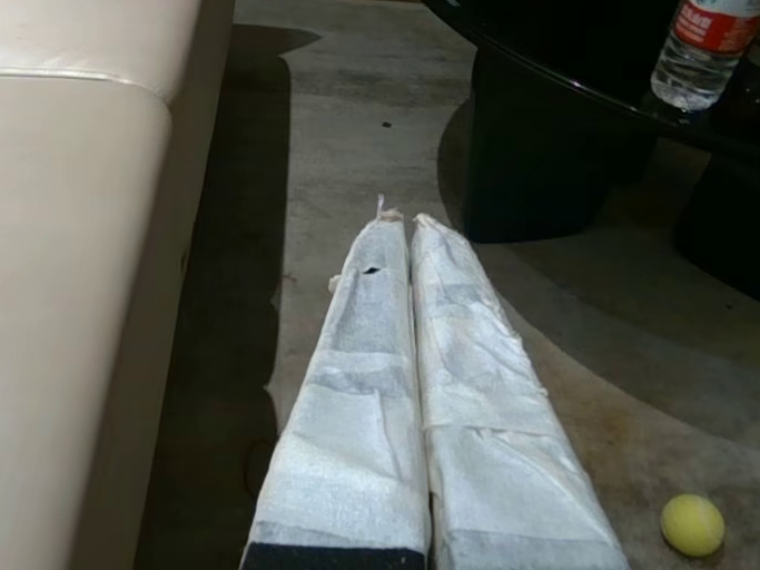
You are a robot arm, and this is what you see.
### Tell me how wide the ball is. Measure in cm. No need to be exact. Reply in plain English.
Close to 7 centimetres.

